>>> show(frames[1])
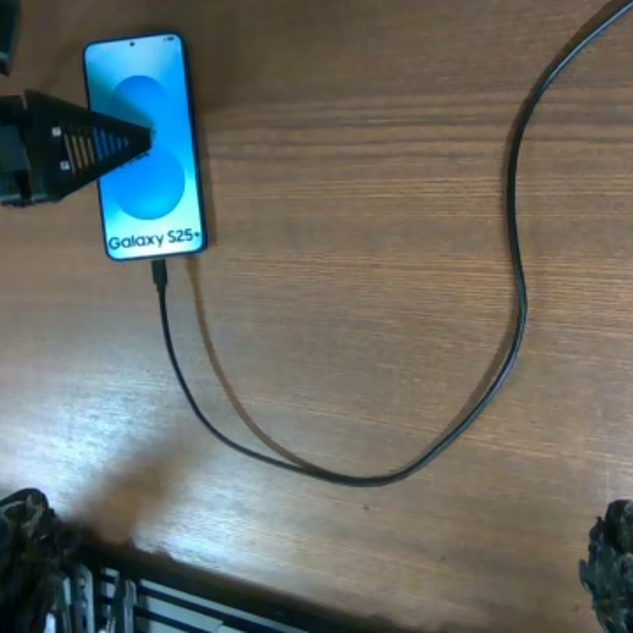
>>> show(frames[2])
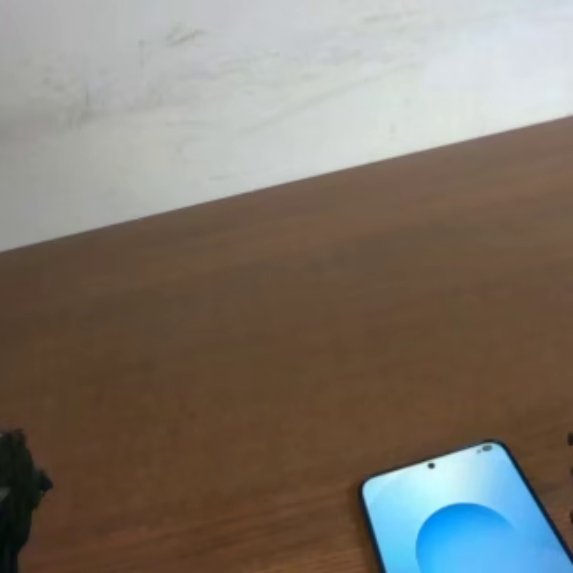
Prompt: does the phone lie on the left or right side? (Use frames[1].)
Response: left

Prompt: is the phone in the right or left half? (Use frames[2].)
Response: right

